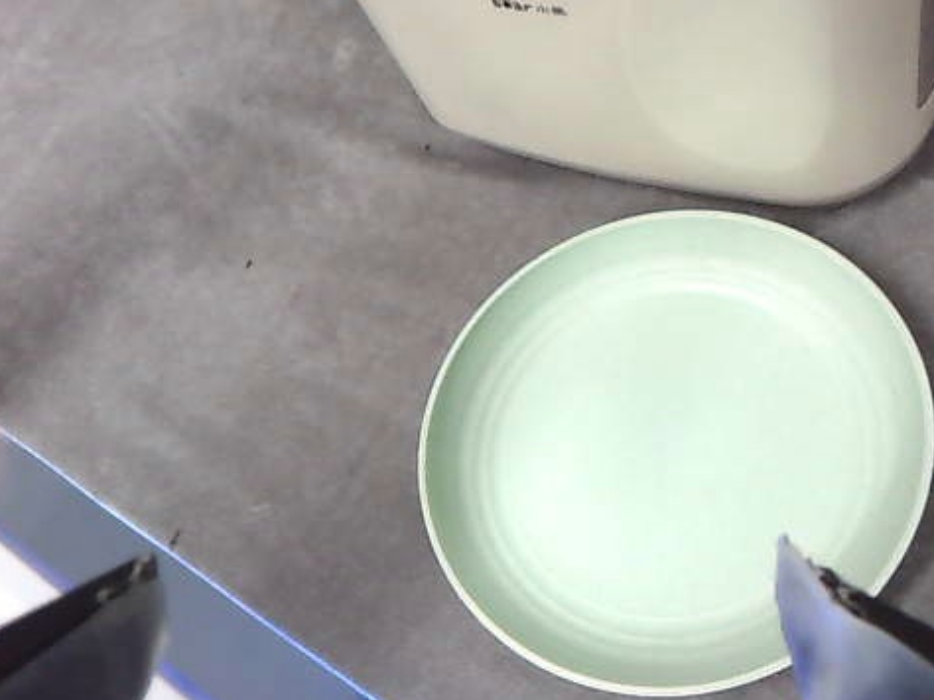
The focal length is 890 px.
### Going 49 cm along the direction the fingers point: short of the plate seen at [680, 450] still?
No.

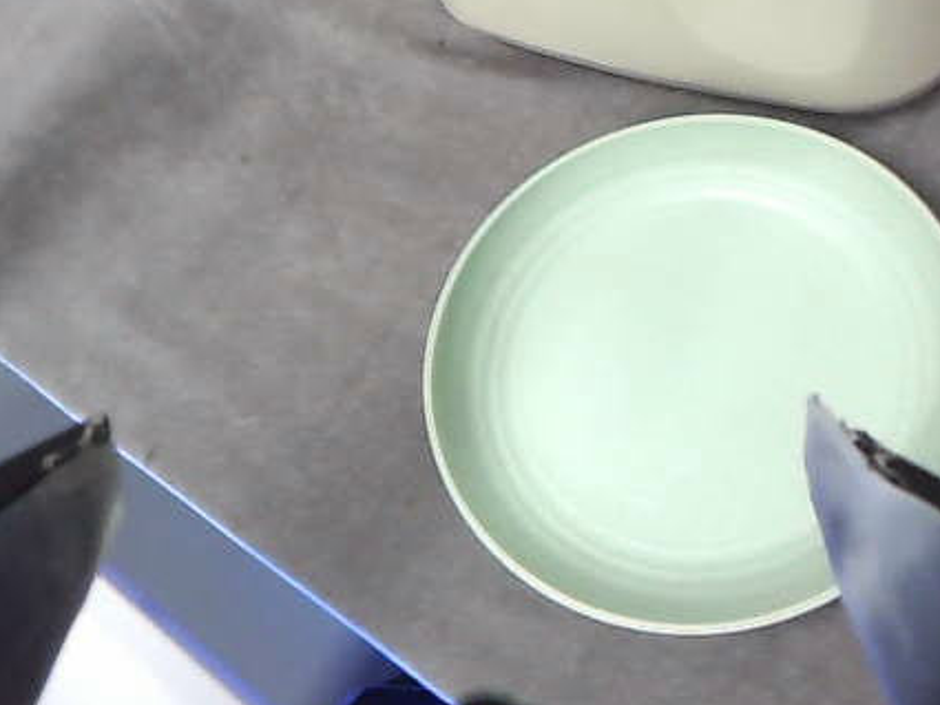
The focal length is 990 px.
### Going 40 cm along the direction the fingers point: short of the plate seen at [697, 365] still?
No.

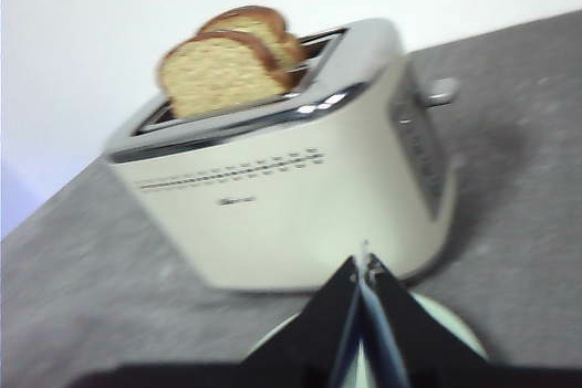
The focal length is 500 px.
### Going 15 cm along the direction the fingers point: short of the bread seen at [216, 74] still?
Yes.

